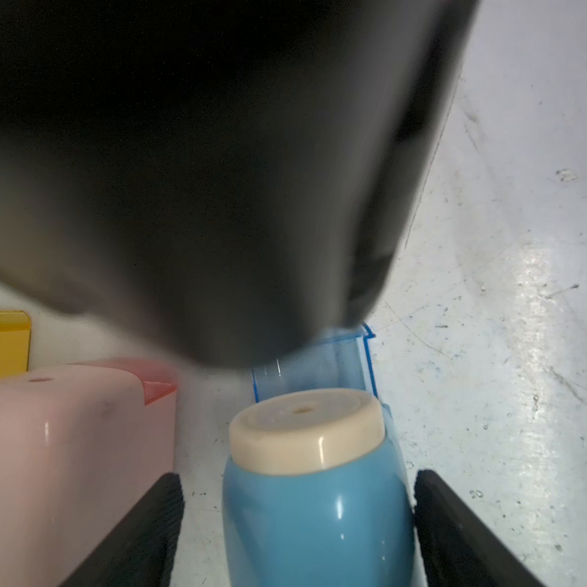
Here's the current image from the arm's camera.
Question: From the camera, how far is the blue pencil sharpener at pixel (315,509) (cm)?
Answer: In this image, the depth of the blue pencil sharpener at pixel (315,509) is roughly 6.8 centimetres.

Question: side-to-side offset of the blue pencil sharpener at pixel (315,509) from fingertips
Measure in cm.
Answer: To be in line with the blue pencil sharpener at pixel (315,509), the fingertips should slide 0.8 centimetres right.

